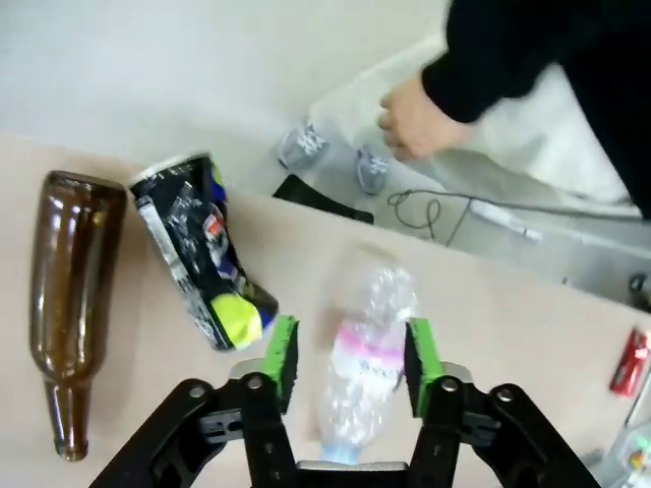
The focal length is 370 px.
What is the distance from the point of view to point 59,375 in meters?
0.167

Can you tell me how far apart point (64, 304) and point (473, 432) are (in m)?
0.199

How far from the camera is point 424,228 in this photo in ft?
4.356

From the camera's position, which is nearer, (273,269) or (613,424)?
(273,269)

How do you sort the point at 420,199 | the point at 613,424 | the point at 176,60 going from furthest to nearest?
the point at 420,199, the point at 176,60, the point at 613,424

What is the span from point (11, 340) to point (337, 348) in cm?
24.6

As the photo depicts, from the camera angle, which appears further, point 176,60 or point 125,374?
point 176,60

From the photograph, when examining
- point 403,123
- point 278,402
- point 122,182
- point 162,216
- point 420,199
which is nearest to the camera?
point 278,402

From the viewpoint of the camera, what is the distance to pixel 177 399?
0.096 meters

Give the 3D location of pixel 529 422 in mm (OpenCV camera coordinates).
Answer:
(57, 48, 84)

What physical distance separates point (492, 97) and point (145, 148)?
3.179 feet

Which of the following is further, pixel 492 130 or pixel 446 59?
pixel 492 130

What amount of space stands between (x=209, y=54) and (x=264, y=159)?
0.378 meters

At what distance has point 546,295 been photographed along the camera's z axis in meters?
0.364

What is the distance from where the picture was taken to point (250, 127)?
106.1 cm

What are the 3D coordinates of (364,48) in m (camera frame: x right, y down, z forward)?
(0.135, -0.693, 1.138)

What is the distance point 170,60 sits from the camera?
940 mm

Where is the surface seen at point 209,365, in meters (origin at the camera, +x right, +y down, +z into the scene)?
(-0.085, 0.084, 0.250)

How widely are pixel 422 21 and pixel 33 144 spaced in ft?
4.597

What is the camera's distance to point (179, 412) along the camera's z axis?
0.091 metres

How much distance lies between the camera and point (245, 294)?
203mm

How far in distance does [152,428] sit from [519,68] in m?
0.316

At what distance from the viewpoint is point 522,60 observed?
0.755ft
